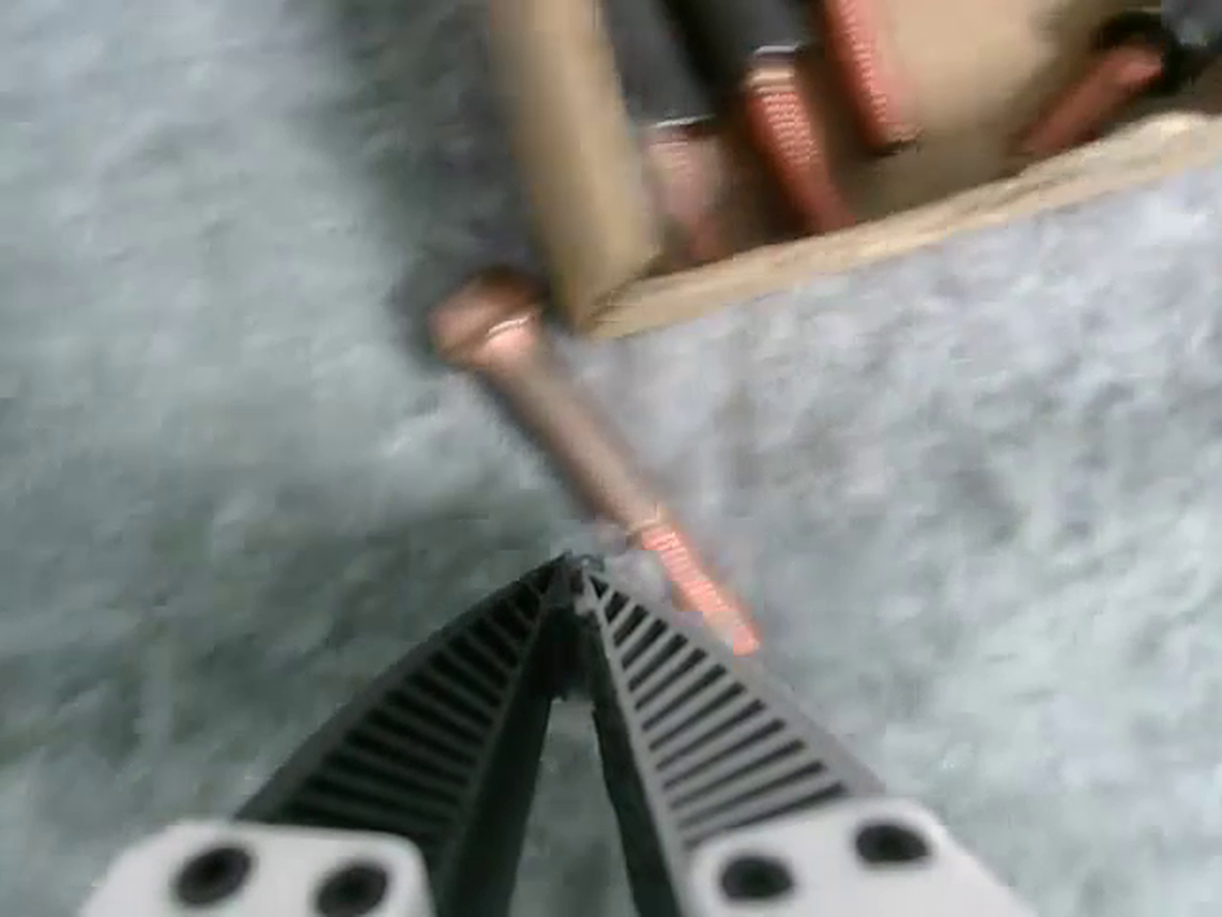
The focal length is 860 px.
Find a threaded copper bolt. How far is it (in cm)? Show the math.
Location: (863, 56)
Endpoints: (840, 82), (896, 61)
Span in pixels = √((896 - 840)² + (82 - 61)²) = 60 px
Actual span ≈ 1.0 cm
Depth = focal length · actual span / span in pixels = 860 · 1.0 / 60 = 14.3 cm
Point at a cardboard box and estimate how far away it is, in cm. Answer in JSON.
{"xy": [986, 62], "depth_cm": 16.4}
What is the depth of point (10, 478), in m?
0.138
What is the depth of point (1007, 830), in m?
0.151
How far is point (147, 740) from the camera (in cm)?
13.7
